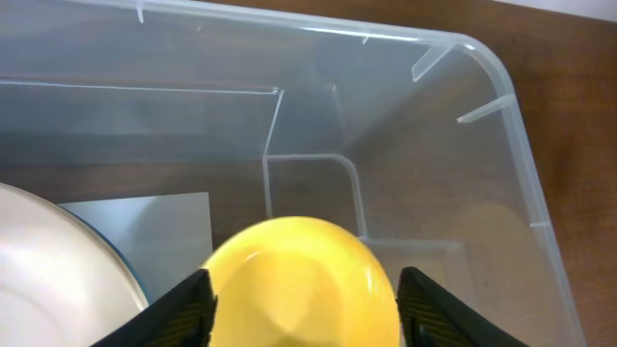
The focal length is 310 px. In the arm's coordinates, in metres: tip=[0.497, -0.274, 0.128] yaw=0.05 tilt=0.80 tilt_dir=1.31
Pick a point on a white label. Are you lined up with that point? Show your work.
White label: at (145, 231)
Going straight down, the gripper lands at: (250, 276)
Offset right in the picture ≈ -0.069 m
Offset up in the picture ≈ 0.026 m
Picture right, in the arm's axes = (cos(yaw), sin(yaw)) = (cos(0.05), sin(0.05)) = (0.999, 0.050)
Picture up, in the arm's axes = (-sin(yaw), cos(yaw)) = (-0.050, 0.999)
Move = offset right × picture right + offset up × picture up = -0.069 × (0.999, 0.050) + 0.026 × (-0.050, 0.999) = (-0.070, 0.023) m
New position = tip + move = (0.497, -0.274) + (-0.070, 0.023) = (0.427, -0.251) m
Length of the move = √((-0.070)² + 0.023²) = 0.074 m
Lined up (within 0.02 m)? 0.074 ≥ 0.02, so no
